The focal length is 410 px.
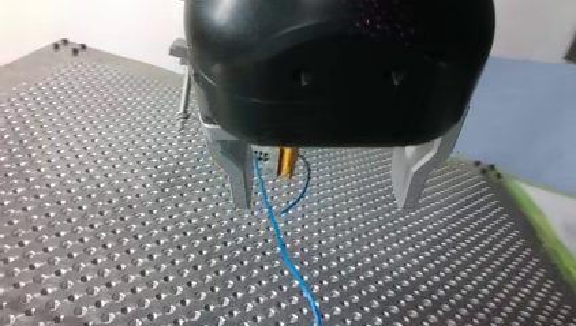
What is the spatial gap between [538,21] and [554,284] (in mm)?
947

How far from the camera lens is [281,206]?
489 mm

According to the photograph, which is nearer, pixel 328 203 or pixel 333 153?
pixel 328 203

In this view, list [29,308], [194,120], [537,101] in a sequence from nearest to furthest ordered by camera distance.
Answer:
[29,308] → [194,120] → [537,101]

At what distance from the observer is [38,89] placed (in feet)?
1.851

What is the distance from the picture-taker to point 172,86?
27.25 inches

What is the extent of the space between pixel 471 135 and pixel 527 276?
1.370 ft

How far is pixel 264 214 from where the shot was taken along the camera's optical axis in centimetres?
46.6

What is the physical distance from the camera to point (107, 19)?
1.017m

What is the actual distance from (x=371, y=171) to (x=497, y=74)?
64.8 cm

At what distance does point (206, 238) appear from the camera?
0.411m

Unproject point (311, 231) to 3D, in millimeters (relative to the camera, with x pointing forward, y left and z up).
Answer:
(466, -27, -77)

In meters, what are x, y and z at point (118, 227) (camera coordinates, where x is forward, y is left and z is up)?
(0.389, 0.159, -0.060)

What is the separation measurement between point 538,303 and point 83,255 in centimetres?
48.3

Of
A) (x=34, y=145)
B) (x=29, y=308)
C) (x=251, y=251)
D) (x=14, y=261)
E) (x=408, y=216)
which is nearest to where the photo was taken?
(x=29, y=308)

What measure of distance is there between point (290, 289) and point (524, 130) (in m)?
0.770

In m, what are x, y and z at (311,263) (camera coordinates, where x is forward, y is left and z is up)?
(0.420, -0.024, -0.103)

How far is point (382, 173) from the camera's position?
63.9 cm

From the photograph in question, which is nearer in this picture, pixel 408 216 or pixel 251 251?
pixel 251 251

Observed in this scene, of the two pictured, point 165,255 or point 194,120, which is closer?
point 165,255

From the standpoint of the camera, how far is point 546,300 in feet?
1.575

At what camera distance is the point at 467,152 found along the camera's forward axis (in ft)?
2.763

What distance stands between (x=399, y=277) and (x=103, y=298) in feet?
0.947
